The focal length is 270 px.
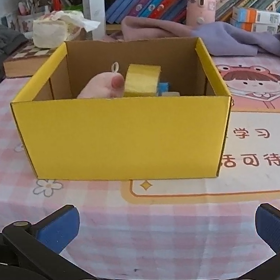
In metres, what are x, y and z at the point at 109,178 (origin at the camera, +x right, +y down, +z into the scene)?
(-0.038, 0.048, 0.337)

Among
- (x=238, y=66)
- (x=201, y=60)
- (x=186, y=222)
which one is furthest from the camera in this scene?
(x=238, y=66)

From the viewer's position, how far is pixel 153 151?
1.012 feet

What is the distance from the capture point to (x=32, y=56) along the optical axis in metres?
0.602

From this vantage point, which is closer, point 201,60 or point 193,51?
point 201,60

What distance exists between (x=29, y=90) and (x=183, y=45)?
0.262 meters

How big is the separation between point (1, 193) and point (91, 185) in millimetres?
129

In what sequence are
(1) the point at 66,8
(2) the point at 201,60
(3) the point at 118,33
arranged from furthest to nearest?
(1) the point at 66,8, (3) the point at 118,33, (2) the point at 201,60

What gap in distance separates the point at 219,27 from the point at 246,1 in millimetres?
187

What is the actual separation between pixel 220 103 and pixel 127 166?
132 mm

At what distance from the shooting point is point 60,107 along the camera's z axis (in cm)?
27.5

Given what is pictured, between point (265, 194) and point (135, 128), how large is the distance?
178 mm

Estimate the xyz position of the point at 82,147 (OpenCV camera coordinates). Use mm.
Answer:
(-67, 9, 307)

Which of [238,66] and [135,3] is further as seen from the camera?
[135,3]

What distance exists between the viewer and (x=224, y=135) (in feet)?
0.965

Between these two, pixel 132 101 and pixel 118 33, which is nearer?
pixel 132 101

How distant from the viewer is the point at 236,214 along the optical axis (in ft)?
0.945

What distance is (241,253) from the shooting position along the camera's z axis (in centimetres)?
33.0

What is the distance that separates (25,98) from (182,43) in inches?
10.65

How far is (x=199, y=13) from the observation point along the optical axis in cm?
69.4

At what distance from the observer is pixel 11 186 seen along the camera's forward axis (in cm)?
33.8

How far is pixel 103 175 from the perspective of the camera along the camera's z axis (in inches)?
13.18

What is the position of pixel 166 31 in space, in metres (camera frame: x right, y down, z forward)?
(0.066, -0.286, 0.671)
